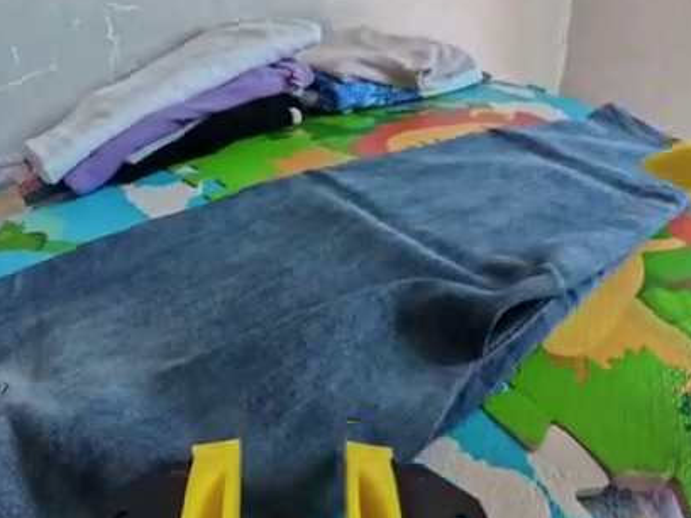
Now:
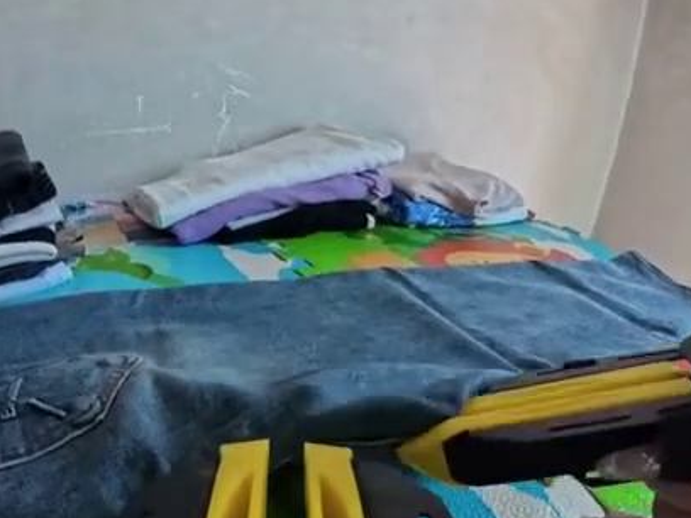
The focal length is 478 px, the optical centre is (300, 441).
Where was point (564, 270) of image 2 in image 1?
[533, 135]
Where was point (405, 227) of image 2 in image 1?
[339, 115]
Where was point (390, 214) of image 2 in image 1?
[318, 103]
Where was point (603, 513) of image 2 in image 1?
[607, 479]
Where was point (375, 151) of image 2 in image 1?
[285, 37]
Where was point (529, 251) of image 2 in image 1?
[488, 118]
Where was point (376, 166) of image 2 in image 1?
[291, 53]
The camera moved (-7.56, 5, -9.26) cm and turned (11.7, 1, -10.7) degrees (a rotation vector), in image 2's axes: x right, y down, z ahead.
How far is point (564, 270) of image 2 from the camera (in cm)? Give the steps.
Same point in image 1: (533, 135)
Lens distortion: too large to triangulate
Estimated depth ≈ 77.3 cm
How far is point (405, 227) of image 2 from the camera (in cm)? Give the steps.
Same point in image 1: (339, 115)
Lens distortion: too large to triangulate
Estimated depth ≈ 93.5 cm
